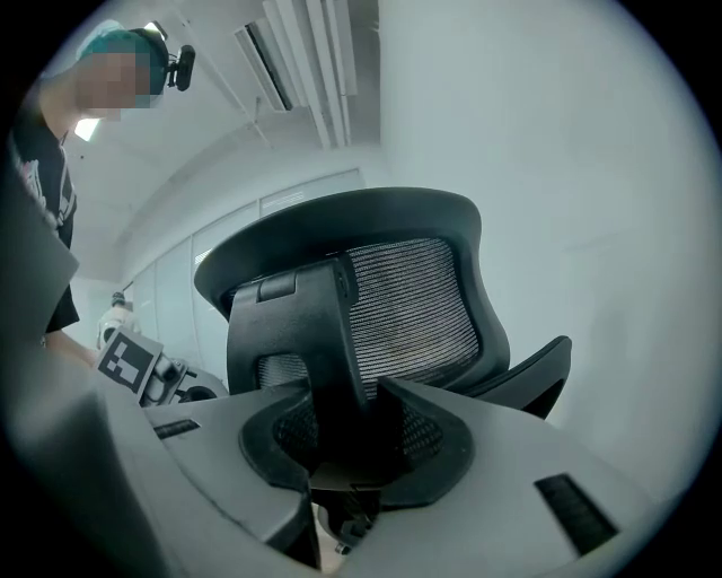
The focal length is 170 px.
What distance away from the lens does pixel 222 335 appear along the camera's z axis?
4.715ft

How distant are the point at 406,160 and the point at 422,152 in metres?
0.286

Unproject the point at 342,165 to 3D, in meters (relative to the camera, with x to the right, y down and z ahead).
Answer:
(-0.199, -1.220, 1.484)

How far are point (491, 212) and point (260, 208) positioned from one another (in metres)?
1.905

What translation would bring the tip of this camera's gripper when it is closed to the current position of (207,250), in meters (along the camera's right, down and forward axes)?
(-1.765, -0.481, 1.418)

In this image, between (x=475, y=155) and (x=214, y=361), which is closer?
(x=475, y=155)

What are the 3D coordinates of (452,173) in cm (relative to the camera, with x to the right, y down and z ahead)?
(37.5, -47.4, 58.0)

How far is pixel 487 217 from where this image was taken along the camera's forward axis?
1.552 ft

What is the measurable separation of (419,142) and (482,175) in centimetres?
53.7

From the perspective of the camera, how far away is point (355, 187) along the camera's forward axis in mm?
1453

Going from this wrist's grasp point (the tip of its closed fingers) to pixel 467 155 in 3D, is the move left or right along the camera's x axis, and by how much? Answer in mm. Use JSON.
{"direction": "right", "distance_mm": 377}

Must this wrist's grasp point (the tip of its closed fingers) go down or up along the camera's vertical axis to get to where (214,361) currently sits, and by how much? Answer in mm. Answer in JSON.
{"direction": "down", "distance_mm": 766}

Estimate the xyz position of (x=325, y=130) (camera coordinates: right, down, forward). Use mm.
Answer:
(-356, -1519, 1283)

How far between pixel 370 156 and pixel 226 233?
172.9 centimetres

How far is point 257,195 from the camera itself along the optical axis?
4.989 feet

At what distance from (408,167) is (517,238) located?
3.048 feet

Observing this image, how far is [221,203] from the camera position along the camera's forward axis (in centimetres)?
155.4

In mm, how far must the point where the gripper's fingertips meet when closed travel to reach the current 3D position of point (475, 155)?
696

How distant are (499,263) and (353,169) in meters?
1.560

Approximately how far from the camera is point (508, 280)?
452mm

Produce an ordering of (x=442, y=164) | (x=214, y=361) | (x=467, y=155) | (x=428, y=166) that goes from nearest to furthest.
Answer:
(x=467, y=155)
(x=442, y=164)
(x=428, y=166)
(x=214, y=361)

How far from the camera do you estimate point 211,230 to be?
1.543 meters

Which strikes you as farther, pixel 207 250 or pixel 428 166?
pixel 207 250

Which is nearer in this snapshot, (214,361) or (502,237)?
(502,237)

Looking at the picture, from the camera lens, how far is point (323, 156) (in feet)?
4.948

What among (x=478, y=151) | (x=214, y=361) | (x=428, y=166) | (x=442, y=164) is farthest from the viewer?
(x=214, y=361)

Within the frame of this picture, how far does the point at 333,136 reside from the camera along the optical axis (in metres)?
1.387
